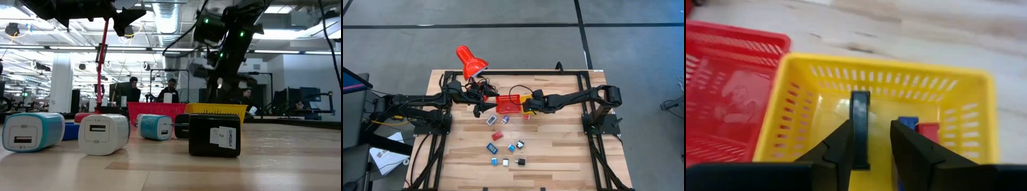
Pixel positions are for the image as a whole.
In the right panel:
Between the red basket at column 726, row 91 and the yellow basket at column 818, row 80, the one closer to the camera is the yellow basket.
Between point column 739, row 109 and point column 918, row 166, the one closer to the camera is point column 918, row 166.
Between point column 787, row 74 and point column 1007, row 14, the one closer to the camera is point column 787, row 74.
